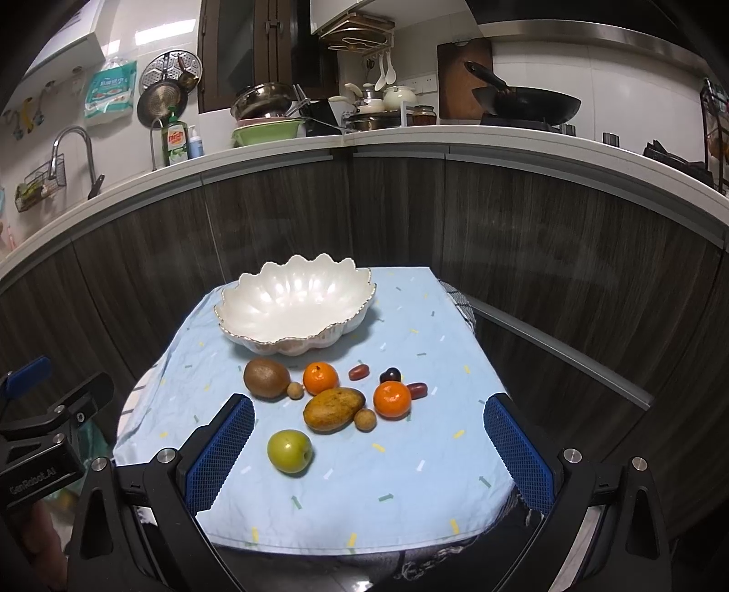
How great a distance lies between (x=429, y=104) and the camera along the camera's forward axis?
98.9 centimetres

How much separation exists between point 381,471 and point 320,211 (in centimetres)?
75.4

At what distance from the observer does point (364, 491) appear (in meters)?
0.24

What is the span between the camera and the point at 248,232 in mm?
706

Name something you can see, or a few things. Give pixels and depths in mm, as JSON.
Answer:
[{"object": "green apple", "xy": [290, 451], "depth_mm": 245}]

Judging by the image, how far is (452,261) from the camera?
2.057 ft

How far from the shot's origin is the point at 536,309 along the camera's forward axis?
0.49 metres

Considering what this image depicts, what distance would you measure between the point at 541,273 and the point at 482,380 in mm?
262

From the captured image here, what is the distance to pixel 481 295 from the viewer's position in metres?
0.60

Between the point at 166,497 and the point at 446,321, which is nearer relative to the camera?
the point at 166,497

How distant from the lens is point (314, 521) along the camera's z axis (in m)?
0.21

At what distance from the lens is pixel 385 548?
7.31 inches

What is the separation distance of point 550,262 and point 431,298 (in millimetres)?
244

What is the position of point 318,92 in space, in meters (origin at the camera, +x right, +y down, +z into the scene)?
(-0.260, -1.165, 1.121)

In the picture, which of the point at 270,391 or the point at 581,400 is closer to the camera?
the point at 270,391

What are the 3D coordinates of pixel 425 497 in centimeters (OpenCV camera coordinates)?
(5.7, 17.9, 22.8)

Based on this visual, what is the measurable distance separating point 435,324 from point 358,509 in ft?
1.06

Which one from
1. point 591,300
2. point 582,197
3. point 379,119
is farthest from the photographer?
point 379,119
